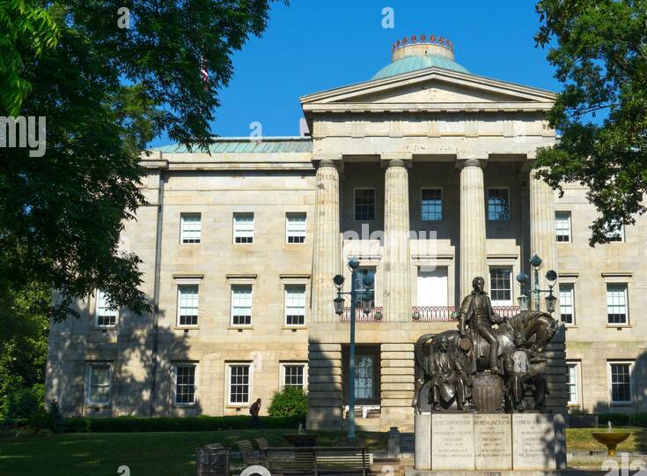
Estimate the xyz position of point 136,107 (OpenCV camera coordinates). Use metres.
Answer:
(-6.84, -4.78, 28.94)

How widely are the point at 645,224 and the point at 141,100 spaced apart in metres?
39.4

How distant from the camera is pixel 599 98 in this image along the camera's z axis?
27128 mm

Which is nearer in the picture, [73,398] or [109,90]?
[109,90]

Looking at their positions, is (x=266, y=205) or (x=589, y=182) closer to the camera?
(x=589, y=182)

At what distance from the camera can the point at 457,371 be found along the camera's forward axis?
19642 millimetres

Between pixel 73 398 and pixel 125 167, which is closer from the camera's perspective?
pixel 125 167

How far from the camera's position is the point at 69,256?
2065cm

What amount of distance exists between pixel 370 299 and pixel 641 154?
24.0m

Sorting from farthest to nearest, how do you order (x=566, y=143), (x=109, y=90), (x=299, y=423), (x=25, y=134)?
(x=299, y=423) → (x=566, y=143) → (x=109, y=90) → (x=25, y=134)

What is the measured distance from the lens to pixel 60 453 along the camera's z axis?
2896 centimetres

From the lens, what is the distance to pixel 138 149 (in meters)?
38.8

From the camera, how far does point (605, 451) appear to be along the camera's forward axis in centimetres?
2530

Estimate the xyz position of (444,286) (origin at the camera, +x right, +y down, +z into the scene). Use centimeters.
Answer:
(769, 310, 4687)

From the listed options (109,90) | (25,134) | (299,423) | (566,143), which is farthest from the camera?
(299,423)

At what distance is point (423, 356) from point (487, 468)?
3.73m

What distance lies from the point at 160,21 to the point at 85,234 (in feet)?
17.8

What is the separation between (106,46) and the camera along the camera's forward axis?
16.3 metres

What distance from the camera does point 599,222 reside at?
27.9m

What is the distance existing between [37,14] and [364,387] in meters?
39.3

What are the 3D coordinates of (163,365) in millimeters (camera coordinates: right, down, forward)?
(-10200, 8209, 48794)

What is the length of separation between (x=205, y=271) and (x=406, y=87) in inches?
688

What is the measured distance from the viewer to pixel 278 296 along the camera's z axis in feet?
161
